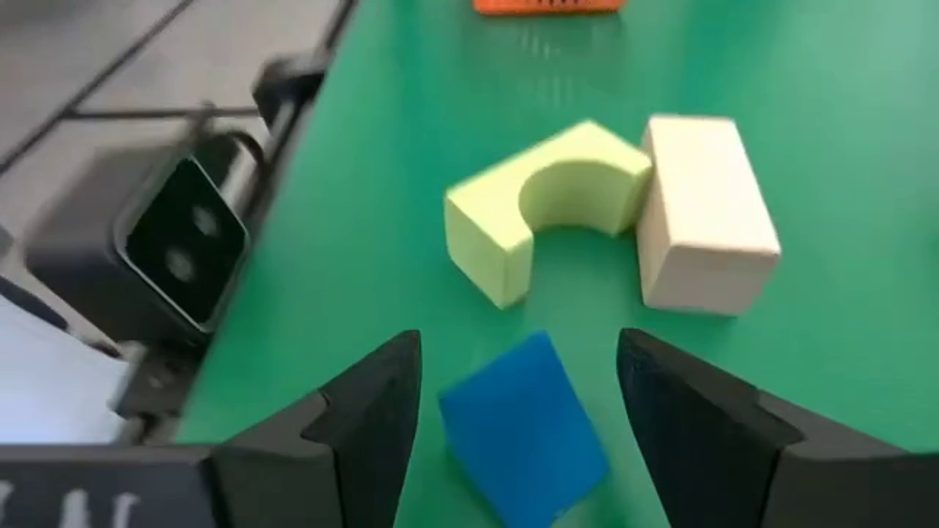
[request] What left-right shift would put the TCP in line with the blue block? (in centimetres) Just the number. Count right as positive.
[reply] +0.1
